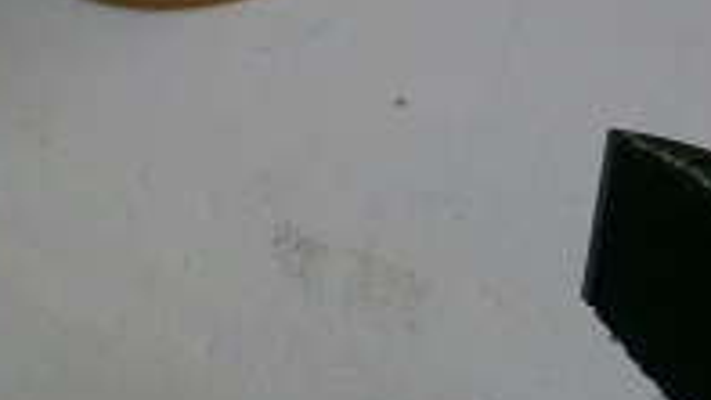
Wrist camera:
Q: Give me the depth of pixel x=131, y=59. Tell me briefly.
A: Looks like 30.9 cm.
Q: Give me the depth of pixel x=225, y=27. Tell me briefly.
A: Looks like 32.5 cm.
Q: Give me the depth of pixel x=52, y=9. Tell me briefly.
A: Looks like 33.1 cm.
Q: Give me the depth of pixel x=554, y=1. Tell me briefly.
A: Looks like 34.0 cm.
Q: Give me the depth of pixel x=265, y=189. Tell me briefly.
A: Looks like 26.6 cm.
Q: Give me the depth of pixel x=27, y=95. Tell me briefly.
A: Looks like 29.3 cm.
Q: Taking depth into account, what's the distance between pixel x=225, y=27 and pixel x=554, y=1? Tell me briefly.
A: approx 13.6 cm
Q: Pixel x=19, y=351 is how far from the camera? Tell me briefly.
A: About 22.0 cm from the camera.
